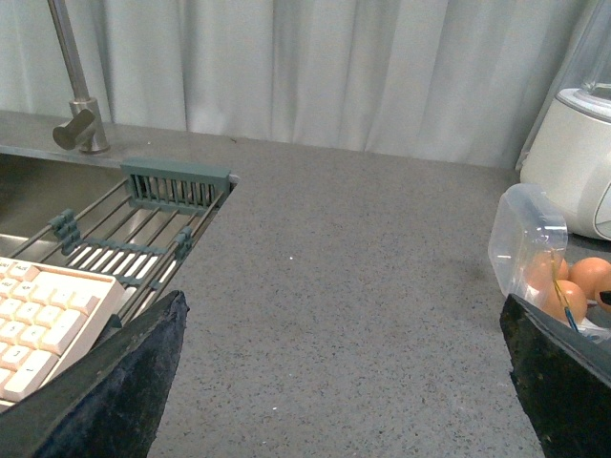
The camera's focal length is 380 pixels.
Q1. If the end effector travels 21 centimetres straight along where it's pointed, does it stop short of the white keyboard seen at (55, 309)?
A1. nope

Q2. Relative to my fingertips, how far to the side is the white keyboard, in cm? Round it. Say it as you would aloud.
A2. left: twenty-two centimetres

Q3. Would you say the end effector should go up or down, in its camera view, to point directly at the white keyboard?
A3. down

